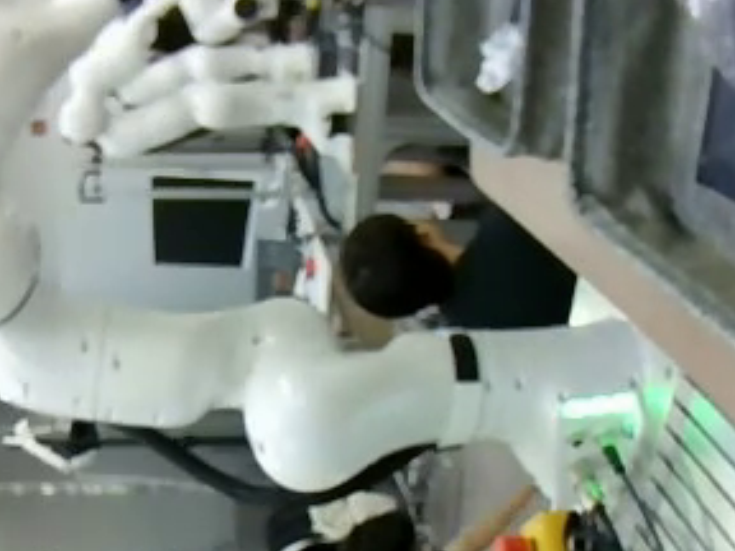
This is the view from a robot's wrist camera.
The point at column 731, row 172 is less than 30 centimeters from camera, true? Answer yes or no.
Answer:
no
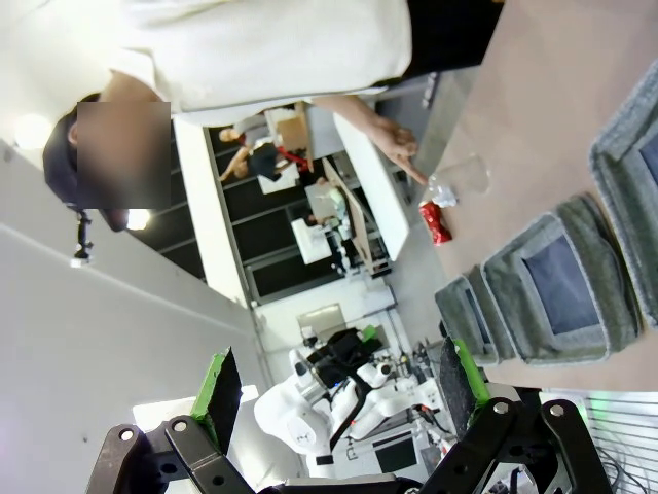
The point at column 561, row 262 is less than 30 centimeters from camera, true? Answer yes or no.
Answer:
no
